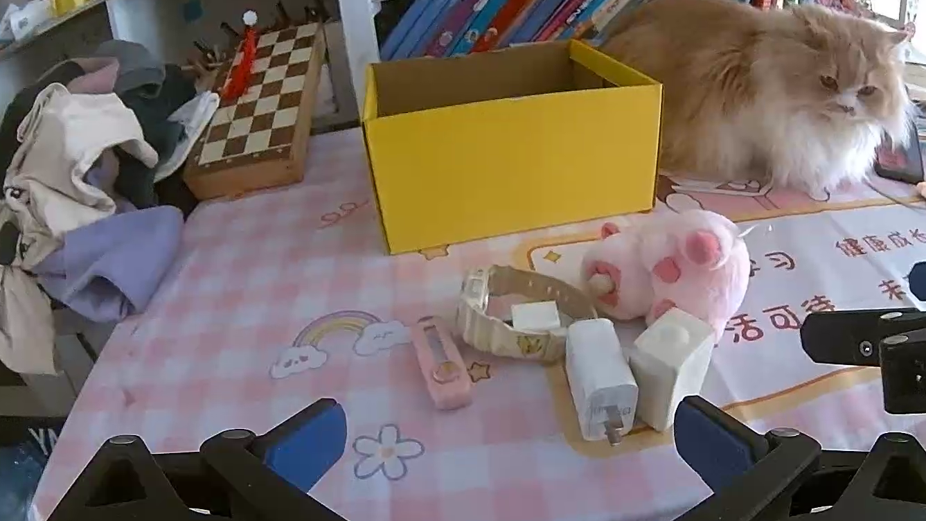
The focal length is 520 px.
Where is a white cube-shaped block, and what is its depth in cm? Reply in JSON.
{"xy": [670, 364], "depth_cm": 23.8}
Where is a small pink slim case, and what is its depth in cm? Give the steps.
Location: (440, 361)
Endpoints: (420, 371), (461, 355)
Size in the image = √((461 − 420)² + (371 − 355)²) = 44 px
Physical size ≈ 2.6 cm
Distance = focal length × physical size ÷ size in the image = 520 × 2.6 ÷ 44 = 30.7 cm
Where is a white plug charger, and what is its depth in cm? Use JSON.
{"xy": [596, 377], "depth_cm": 24.5}
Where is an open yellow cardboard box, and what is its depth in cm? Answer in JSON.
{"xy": [510, 160], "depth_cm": 38.9}
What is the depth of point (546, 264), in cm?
39.4
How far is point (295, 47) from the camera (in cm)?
61.0
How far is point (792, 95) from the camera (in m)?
0.420
